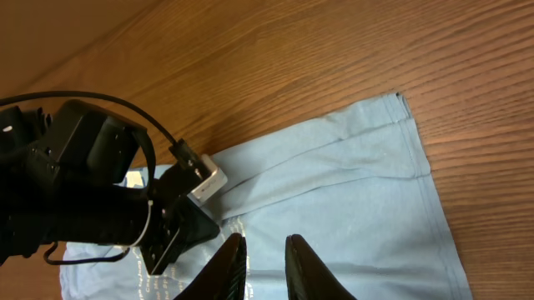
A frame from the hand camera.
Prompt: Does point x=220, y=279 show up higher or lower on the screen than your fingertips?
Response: lower

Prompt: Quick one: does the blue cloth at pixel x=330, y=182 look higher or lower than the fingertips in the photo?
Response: higher

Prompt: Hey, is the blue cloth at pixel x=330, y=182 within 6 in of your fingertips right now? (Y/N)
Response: N

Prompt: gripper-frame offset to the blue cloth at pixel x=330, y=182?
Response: right by 3.2 in, then down by 4.1 in, then forward by 8.4 in

